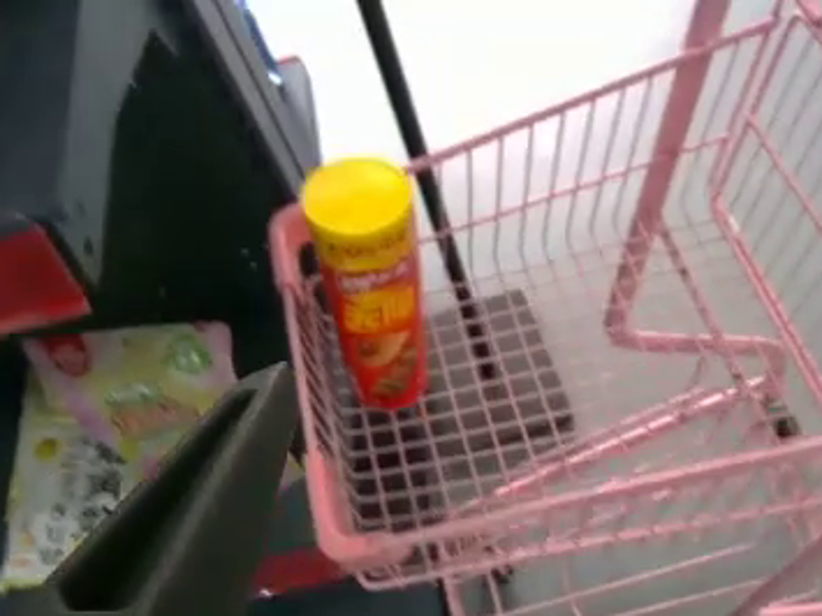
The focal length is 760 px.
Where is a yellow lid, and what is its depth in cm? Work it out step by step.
Pixel: (357, 195)
Edge pixels: (302, 199), (411, 199)
Size in the image = 411 - 302 = 109 px
True size ≈ 6.6 cm
Distance = focal length × true size / size in the image = 760 × 6.6 / 109 = 46.0 cm
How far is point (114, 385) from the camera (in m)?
0.598
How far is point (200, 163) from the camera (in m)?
0.653
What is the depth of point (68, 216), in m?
0.325
